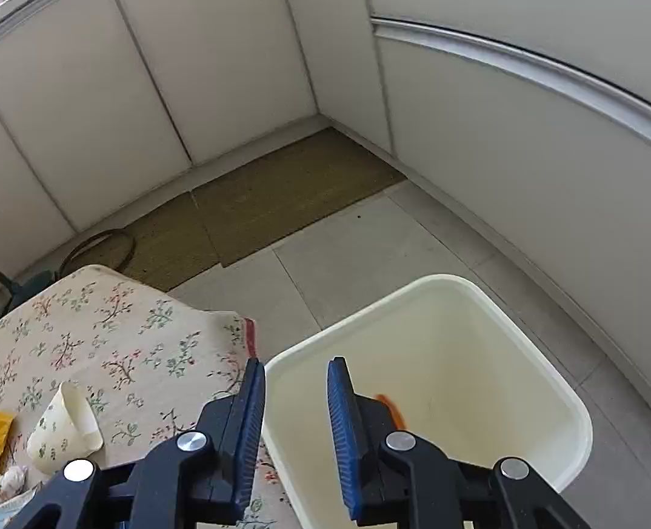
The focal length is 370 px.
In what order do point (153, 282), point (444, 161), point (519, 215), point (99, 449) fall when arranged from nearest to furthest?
1. point (99, 449)
2. point (519, 215)
3. point (444, 161)
4. point (153, 282)

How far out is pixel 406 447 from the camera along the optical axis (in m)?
0.073

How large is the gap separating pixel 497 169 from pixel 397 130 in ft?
0.901

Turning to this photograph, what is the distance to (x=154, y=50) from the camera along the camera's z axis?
2.433 ft

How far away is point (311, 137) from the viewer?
1121 mm

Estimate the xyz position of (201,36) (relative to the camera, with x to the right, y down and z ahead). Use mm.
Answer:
(-299, -581, 777)

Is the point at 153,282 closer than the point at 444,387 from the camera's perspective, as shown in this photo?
No

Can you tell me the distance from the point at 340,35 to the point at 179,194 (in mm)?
647

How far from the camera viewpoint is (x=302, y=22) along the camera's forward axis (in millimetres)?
821

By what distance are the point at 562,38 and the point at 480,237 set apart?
47.1 centimetres

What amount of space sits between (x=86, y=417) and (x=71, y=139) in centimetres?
78.1

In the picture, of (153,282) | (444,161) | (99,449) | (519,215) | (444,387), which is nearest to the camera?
(99,449)

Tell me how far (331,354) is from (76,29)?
35.96 inches

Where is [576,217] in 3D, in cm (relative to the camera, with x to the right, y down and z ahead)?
(32.8, -6.4, 40.3)

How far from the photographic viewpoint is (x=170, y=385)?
316 mm

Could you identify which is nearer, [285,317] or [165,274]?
[285,317]

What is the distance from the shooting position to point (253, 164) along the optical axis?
1086 millimetres

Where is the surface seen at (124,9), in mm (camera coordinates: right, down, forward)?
(-460, -619, 639)

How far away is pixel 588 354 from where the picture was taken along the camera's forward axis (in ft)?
1.617

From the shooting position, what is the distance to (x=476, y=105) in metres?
0.480

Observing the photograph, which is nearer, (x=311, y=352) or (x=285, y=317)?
(x=311, y=352)

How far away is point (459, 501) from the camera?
0.184 feet

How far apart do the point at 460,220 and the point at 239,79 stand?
26.20 inches
